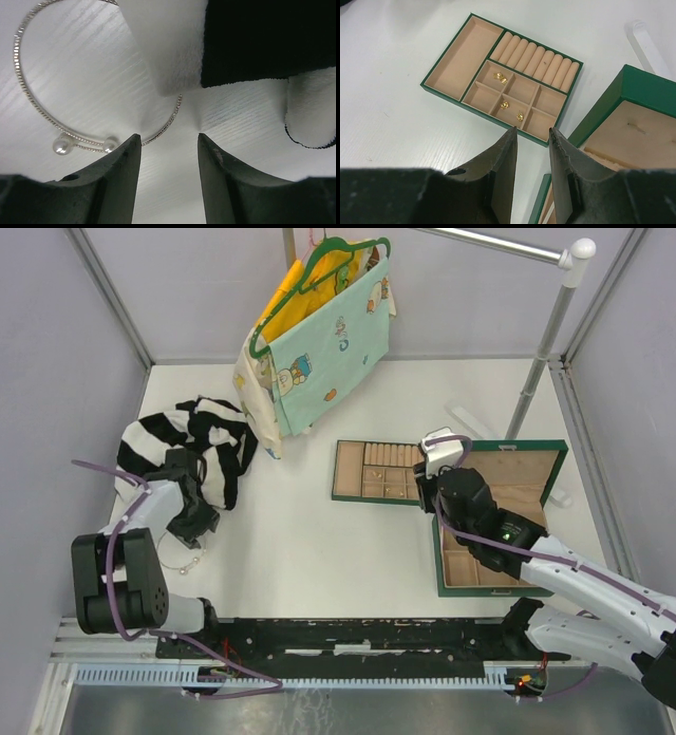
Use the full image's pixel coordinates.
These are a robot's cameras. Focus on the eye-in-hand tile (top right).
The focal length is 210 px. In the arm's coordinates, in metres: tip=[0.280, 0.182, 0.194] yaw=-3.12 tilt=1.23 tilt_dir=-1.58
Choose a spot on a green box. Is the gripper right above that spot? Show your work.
Green box: at (671, 94)
Where the gripper would land: (522, 159)
Offset right in the image ≈ 0.085 m
Offset up in the image ≈ 0.018 m
Image right, in the arm's axes = (cos(yaw), sin(yaw)) = (cos(-3.12), sin(-3.12)) = (-1.000, -0.022)
Image up, in the arm's axes = (-sin(yaw), cos(yaw)) = (0.022, -1.000)
Move = offset right × image right + offset up × image up = 0.085 × (-1.000, -0.022) + 0.018 × (0.022, -1.000) = (-0.085, -0.020) m
Target = tip + move = (0.280, 0.182) + (-0.085, -0.020) = (0.195, 0.162) m
Distance to move = √((-0.085)² + (-0.020)²) = 0.087 m
Lined up (within 0.02 m)? 0.087 ≥ 0.02, so no
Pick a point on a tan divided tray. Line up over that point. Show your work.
Tan divided tray: at (458, 59)
Where the gripper would land: (522, 159)
Offset right in the image ≈ -0.114 m
Offset up in the image ≈ 0.164 m
Image right, in the arm's axes = (cos(yaw), sin(yaw)) = (cos(-3.12), sin(-3.12)) = (-1.000, -0.022)
Image up, in the arm's axes = (-sin(yaw), cos(yaw)) = (0.022, -1.000)
Move = offset right × image right + offset up × image up = -0.114 × (-1.000, -0.022) + 0.164 × (0.022, -1.000) = (0.118, -0.161) m
Target = tip + move = (0.280, 0.182) + (0.118, -0.161) = (0.398, 0.021) m
Distance to move = √(0.118² + (-0.161)²) = 0.200 m
Lined up before moving (within 0.02 m)? 0.200 ≥ 0.02, so no
